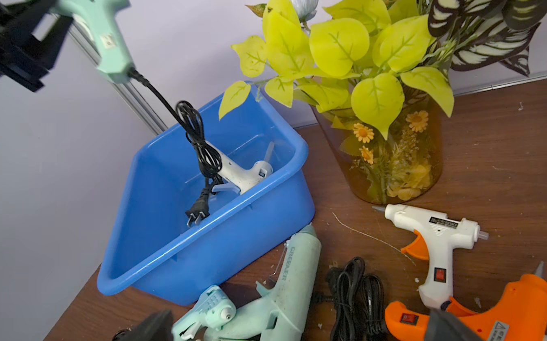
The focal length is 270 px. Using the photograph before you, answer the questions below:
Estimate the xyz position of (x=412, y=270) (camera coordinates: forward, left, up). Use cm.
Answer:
(31.2, -16.5, -11.1)

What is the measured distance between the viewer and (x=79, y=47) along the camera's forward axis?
2.371ft

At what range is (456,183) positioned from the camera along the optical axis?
0.361 metres

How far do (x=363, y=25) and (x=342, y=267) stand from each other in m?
0.269

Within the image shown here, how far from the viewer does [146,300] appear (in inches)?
19.64

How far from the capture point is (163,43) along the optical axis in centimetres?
65.1

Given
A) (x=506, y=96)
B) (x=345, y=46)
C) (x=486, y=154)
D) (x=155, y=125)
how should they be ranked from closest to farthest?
(x=345, y=46)
(x=486, y=154)
(x=506, y=96)
(x=155, y=125)

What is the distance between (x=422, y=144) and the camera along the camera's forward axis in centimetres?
32.8

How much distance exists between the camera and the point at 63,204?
653mm

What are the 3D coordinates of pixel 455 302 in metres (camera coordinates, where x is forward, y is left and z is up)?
(0.243, -0.170, -0.115)

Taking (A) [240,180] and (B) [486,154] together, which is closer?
(B) [486,154]

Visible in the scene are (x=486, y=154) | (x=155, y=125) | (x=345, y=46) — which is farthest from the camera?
(x=155, y=125)

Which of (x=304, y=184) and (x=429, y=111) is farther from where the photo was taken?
(x=304, y=184)

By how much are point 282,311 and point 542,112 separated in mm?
440

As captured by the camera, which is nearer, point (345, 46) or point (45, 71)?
point (345, 46)

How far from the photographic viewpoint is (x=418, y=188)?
14.36 inches

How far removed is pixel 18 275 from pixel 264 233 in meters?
0.541

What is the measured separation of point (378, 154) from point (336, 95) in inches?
4.57

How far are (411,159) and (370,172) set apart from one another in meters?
0.052

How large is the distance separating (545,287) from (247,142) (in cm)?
57.8

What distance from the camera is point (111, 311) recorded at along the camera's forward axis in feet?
1.717

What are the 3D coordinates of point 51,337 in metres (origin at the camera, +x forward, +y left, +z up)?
(0.558, 0.431, -0.305)

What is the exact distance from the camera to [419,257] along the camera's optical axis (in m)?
0.302
